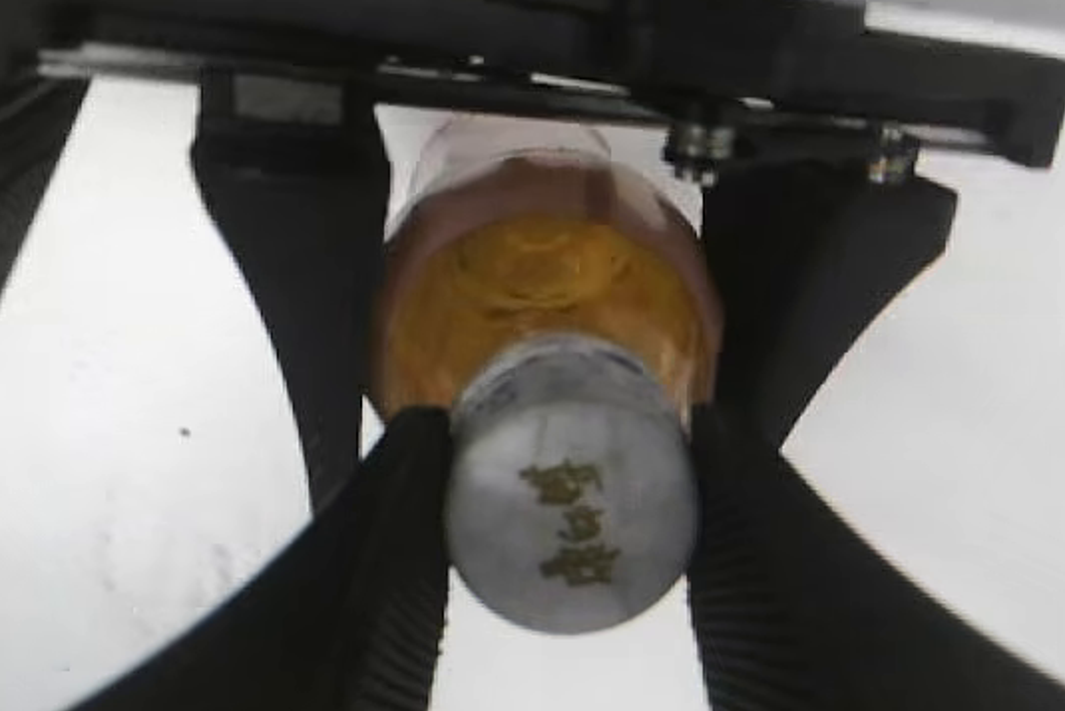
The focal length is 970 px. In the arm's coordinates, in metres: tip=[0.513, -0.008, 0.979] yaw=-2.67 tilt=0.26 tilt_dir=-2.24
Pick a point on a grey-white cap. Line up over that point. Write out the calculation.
Grey-white cap: pixel (576, 510)
Where the gripper would land: (574, 489)
Offset right in the image ≈ -0.003 m
Offset up in the image ≈ 0.005 m (measured in the arm's xy plane; from this camera angle, the point appears below the landing spot)
Image right, in the arm's axes = (cos(yaw), sin(yaw)) = (cos(-2.67), sin(-2.67)) = (-0.891, -0.454)
Image up, in the arm's axes = (-sin(yaw), cos(yaw)) = (0.454, -0.891)
Move = offset right · image right + offset up · image up = -0.003 · (-0.891, -0.454) + 0.005 · (0.454, -0.891) = (0.005, -0.003) m
New position = tip + move = (0.513, -0.008) + (0.005, -0.003) = (0.518, -0.011) m
Distance to move = √(0.005² + (-0.003)²) = 0.006 m
Lined up before the move (within 0.02 m)? 0.006 < 0.02, so yes
